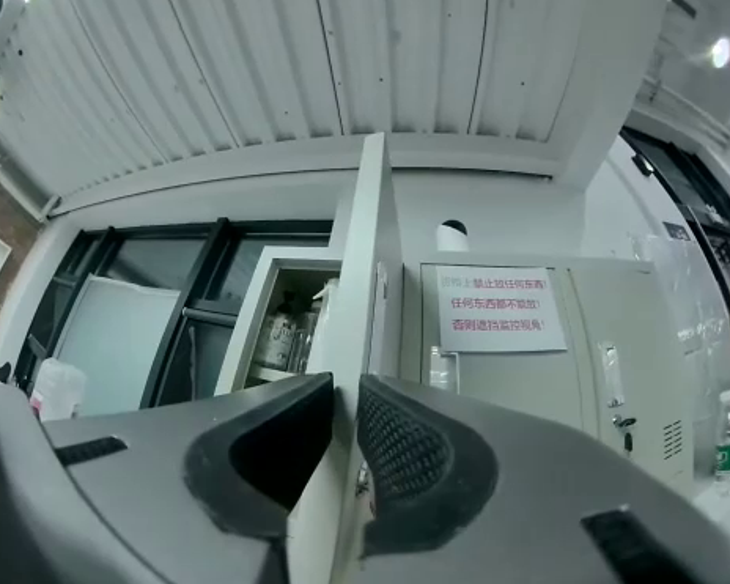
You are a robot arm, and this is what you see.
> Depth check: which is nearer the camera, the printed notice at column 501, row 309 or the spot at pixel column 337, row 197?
the printed notice at column 501, row 309
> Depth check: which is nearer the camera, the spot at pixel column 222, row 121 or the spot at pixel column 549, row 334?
the spot at pixel column 549, row 334
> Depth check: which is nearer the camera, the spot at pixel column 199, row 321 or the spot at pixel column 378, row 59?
the spot at pixel column 378, row 59
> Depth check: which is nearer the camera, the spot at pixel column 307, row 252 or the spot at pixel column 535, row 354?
the spot at pixel column 535, row 354
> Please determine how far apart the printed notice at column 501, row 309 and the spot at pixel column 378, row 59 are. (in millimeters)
1187mm
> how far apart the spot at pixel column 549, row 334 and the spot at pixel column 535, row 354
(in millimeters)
44mm
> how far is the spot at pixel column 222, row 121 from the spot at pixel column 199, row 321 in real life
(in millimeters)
1249mm
